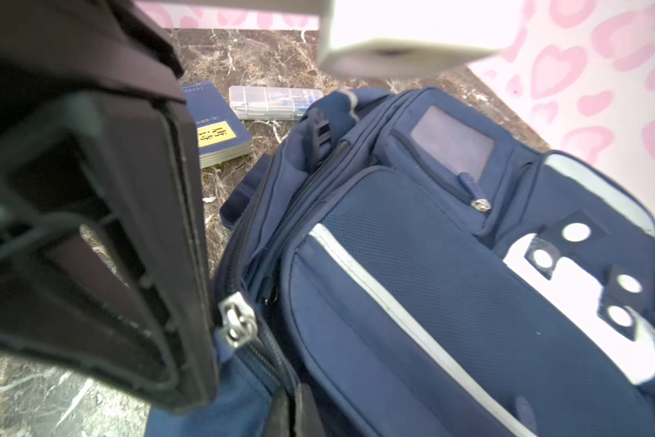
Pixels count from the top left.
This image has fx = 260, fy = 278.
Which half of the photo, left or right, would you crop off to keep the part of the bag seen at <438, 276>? left
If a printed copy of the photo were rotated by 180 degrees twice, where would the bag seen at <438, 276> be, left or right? right
